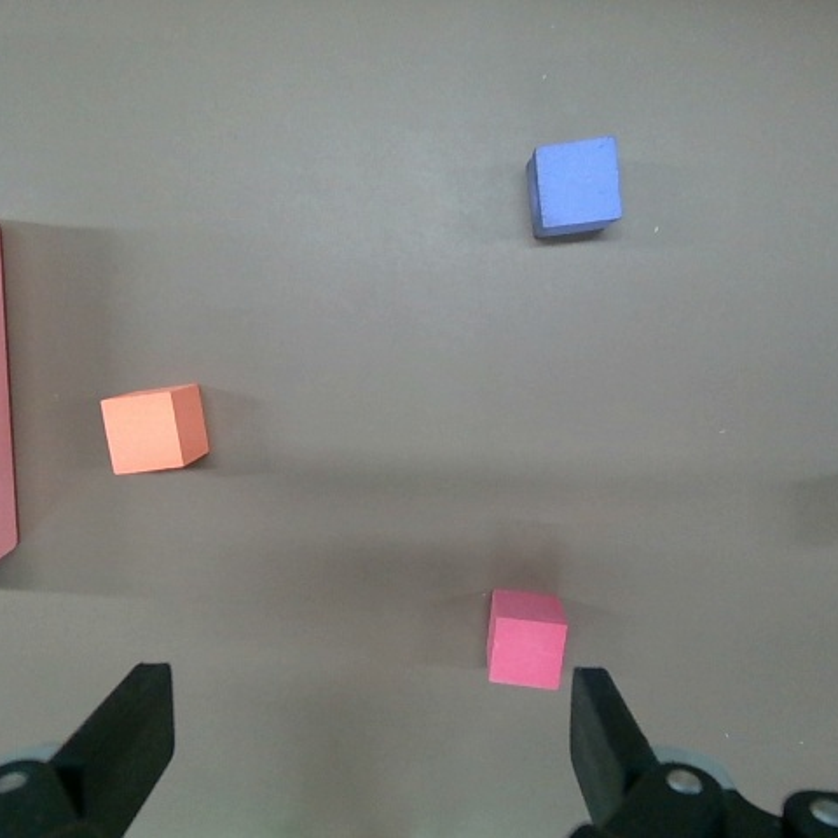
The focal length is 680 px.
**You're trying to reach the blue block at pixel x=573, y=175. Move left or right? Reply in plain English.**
I'd say right.

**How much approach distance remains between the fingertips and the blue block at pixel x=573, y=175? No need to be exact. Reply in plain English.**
Approx. 35 cm.

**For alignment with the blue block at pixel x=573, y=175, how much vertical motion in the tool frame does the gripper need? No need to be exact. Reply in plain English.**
You need 22 cm up.

